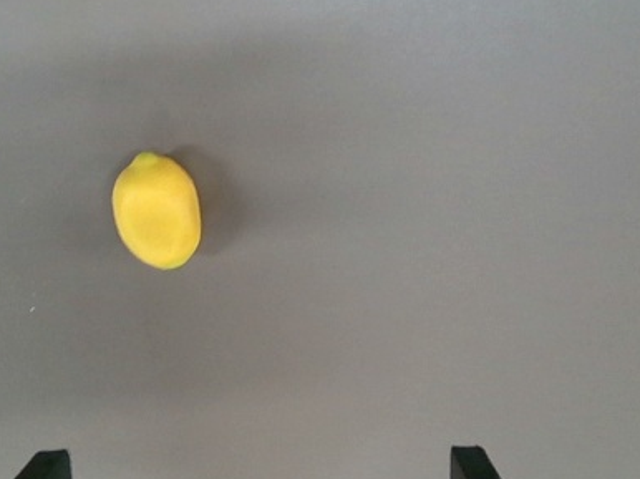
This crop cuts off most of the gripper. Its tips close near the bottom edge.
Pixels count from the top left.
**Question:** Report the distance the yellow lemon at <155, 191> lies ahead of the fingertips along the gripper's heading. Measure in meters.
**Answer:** The fingertips would draw level with the yellow lemon at <155, 191> after a forward move of 0.309 meters.

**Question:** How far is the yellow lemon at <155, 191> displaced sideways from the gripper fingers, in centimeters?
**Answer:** The left-right offset of the yellow lemon at <155, 191> with respect to the end effector is 9.4 centimeters left.

